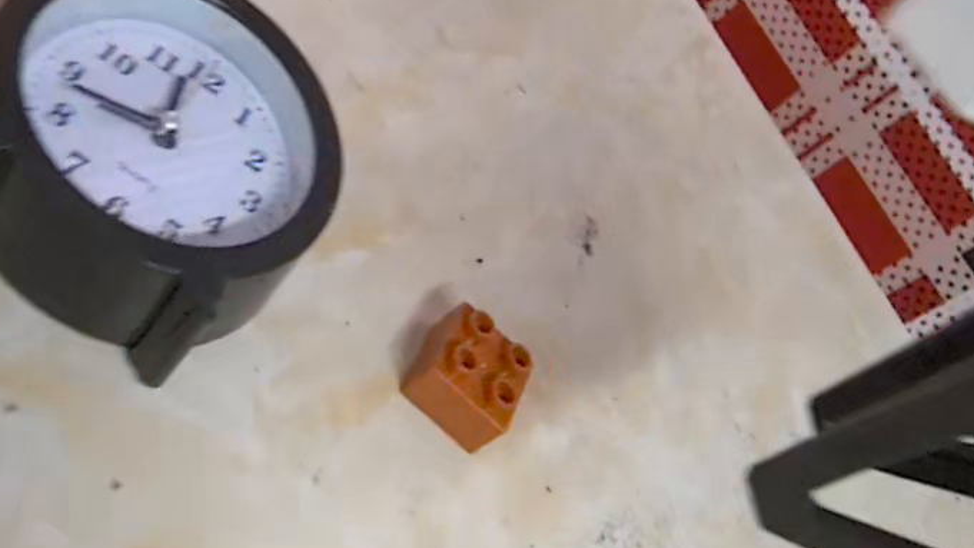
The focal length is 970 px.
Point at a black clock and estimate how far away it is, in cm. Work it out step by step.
Location: (143, 158)
Opposite edges: (27, 302), (246, 0)
Apparent size = √((246 − 27)² + (302 − 0)²) = 373 px
True size ≈ 10.9 cm
Distance from the camera = focal length × true size ÷ apparent size = 970 × 10.9 ÷ 373 = 28.3 cm
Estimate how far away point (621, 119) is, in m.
0.460
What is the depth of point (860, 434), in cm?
22.3
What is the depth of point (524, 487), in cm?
32.4
